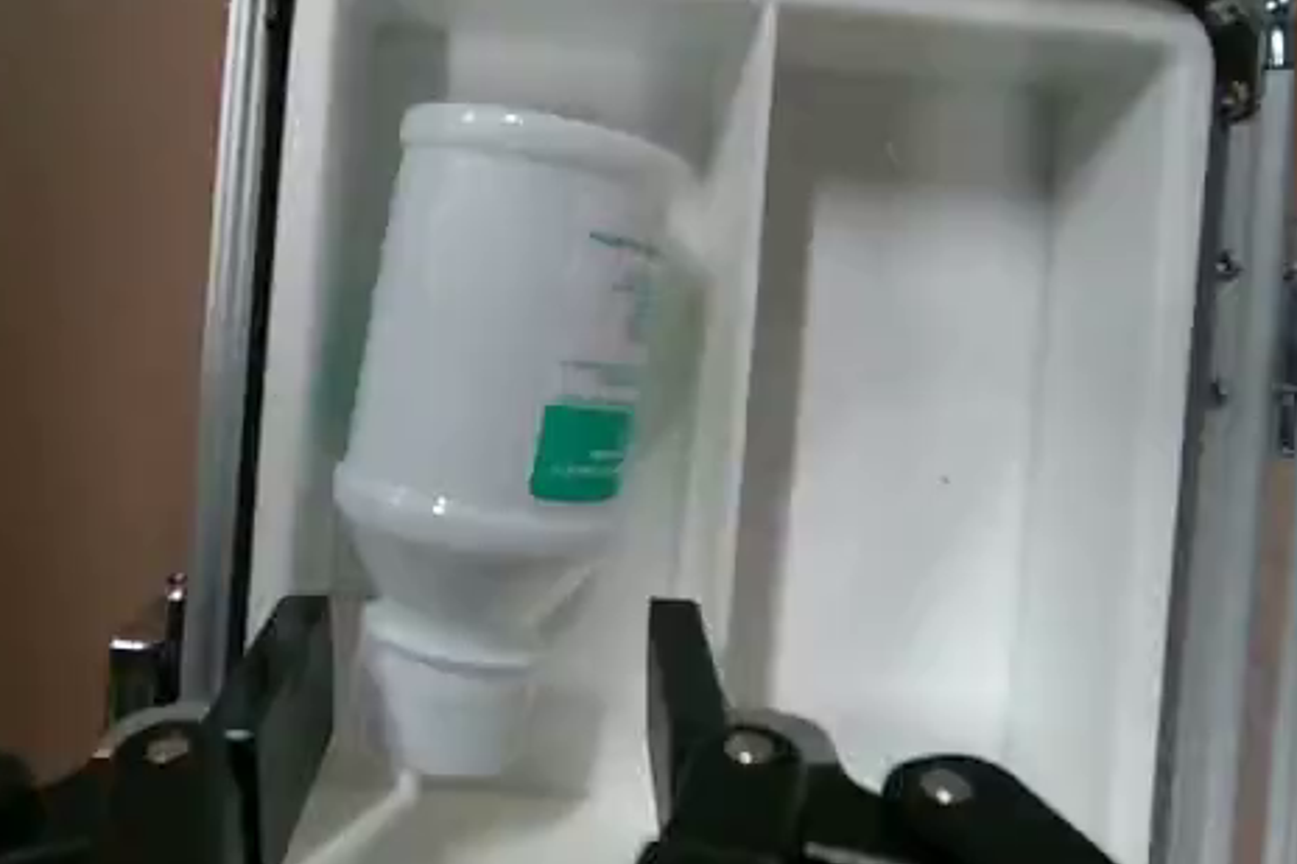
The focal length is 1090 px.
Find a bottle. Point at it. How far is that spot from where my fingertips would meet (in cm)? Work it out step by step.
Where the fingertips would meet: pixel (492, 649), depth ≈ 15.6 cm
Bottle: pixel (504, 423), depth ≈ 15.5 cm
Ahead = object depth - fingertip depth = 15.5 - 15.6 = -0.1 cm
Right of the fingertips ≈ 0.2 cm
Down from the fingertips ≈ -3.3 cm
Distance = √(ahead² + right² + down²) = √((-0.1)² + 0.2² + (-3.3)²) = 3.3 cm
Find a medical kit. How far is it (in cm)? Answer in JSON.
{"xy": [993, 311], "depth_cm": 20.1}
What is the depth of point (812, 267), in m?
0.199
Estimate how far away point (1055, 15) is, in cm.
16.8
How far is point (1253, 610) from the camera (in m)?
0.162
